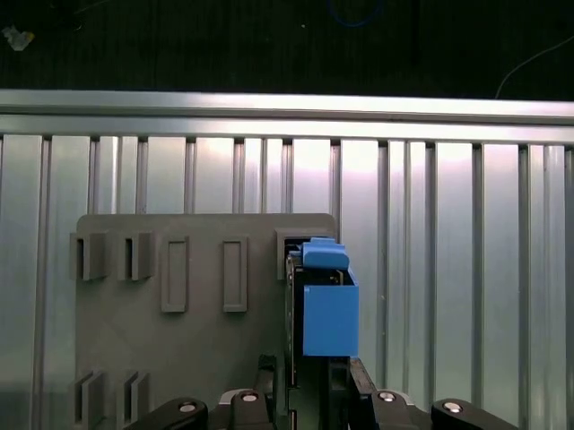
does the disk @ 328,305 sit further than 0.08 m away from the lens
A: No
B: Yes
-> B
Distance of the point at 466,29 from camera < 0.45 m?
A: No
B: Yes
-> A
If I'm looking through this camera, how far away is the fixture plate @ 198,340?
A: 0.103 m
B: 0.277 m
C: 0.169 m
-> B
